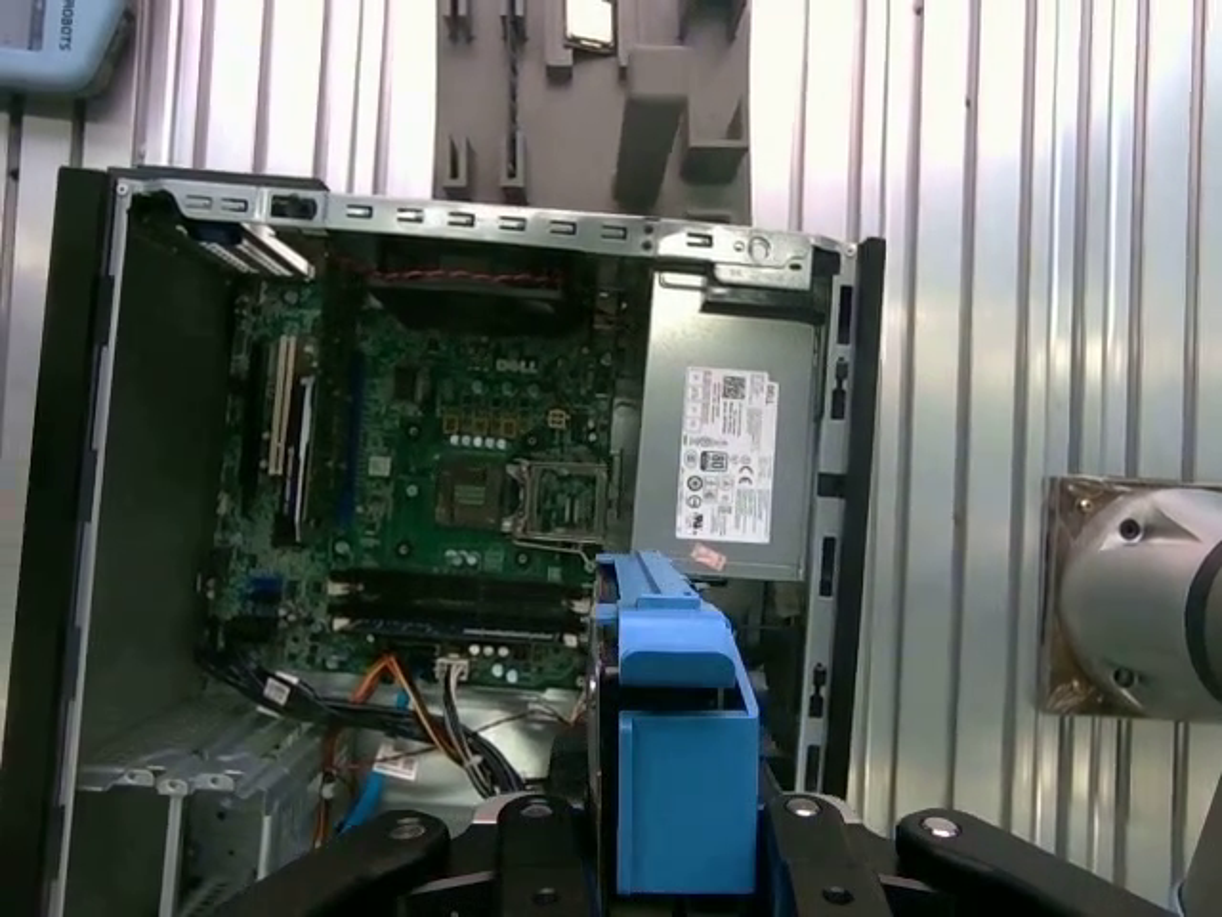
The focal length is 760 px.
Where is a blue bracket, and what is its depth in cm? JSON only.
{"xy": [690, 715], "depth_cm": 11.2}
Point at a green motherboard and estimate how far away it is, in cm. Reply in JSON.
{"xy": [422, 472], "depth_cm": 47.8}
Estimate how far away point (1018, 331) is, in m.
0.515
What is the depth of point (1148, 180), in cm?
52.2
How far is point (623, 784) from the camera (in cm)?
10.9
